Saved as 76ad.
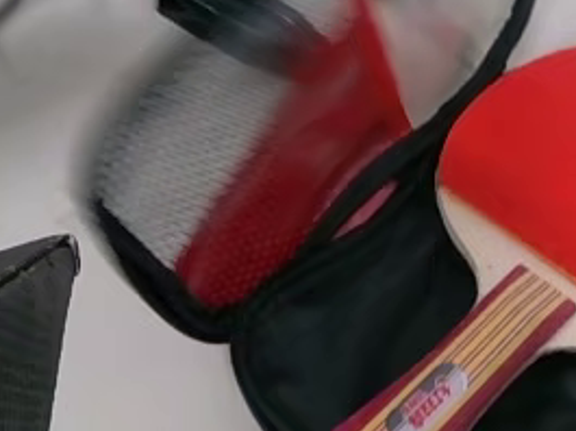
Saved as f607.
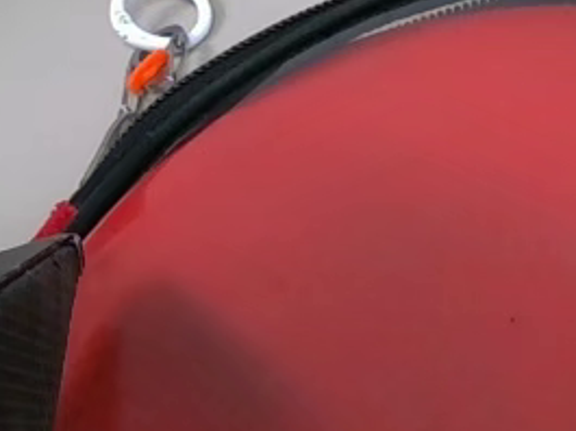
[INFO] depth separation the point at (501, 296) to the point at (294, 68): 26 millimetres
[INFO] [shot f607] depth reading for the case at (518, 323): 103 millimetres
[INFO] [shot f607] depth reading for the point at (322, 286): 107 millimetres
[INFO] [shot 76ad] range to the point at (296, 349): 295 millimetres
